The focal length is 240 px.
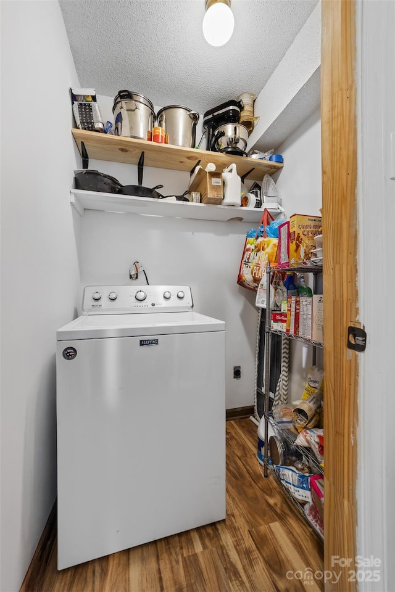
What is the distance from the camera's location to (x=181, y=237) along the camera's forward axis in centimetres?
189

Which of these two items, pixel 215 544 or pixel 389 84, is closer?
pixel 389 84

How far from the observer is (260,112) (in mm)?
1709

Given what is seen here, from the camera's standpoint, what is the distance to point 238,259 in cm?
203

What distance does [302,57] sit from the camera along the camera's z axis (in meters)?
1.31

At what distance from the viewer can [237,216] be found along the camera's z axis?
1.87m

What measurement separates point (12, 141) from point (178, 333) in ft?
2.67

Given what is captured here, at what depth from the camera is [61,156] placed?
3.95ft

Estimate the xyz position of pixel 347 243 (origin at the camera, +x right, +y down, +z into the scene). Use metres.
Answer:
(0.43, -0.15, 0.69)

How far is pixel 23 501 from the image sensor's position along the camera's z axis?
0.78 m

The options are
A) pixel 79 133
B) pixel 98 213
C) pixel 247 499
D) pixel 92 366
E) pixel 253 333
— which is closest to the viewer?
pixel 92 366

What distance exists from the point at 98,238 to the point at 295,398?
176 cm

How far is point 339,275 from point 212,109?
1.74 meters

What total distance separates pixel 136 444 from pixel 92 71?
2.16 m

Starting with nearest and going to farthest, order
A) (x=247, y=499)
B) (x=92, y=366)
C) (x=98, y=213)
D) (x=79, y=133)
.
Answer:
(x=92, y=366) → (x=247, y=499) → (x=79, y=133) → (x=98, y=213)

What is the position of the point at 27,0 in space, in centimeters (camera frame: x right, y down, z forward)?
(-57, -99, 81)

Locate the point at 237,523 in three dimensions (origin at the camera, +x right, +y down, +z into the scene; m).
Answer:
(0.18, 1.01, 1.07)

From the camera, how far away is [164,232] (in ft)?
6.07

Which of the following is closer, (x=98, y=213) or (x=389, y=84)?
(x=389, y=84)

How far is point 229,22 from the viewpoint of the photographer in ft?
3.72

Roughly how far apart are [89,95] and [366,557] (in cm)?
221

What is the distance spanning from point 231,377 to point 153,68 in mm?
2231

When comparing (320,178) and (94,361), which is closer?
(94,361)
